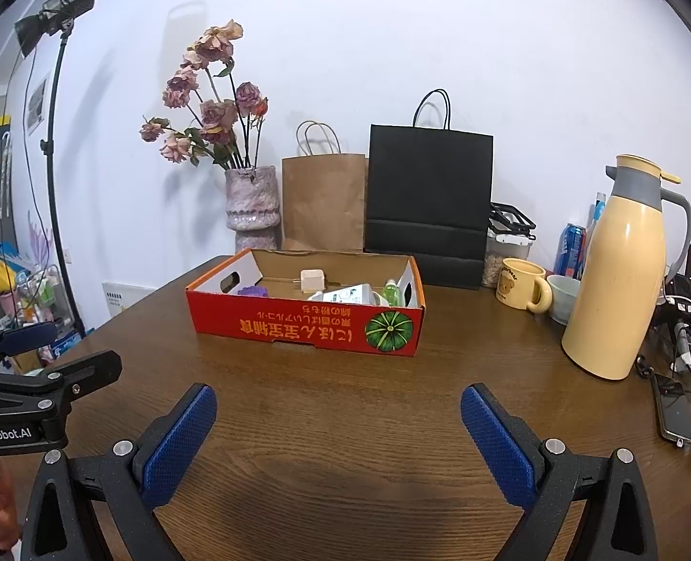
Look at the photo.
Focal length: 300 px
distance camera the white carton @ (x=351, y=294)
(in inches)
roughly 15.1 in

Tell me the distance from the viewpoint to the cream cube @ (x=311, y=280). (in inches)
roughly 21.1 in

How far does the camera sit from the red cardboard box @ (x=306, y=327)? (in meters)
roughly 0.368 m

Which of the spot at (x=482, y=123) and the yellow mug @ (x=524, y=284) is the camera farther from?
the spot at (x=482, y=123)

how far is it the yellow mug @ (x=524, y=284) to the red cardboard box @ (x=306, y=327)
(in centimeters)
roughly 40.6 cm

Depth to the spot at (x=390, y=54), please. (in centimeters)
roughly 54.2 cm

